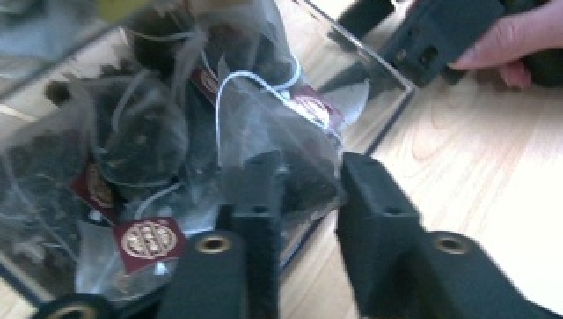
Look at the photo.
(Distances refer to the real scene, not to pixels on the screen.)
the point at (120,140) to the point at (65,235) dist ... 34 millimeters
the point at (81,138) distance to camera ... 123 millimeters
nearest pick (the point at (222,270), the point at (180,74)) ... The point at (222,270)
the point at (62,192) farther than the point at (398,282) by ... 37 millimeters
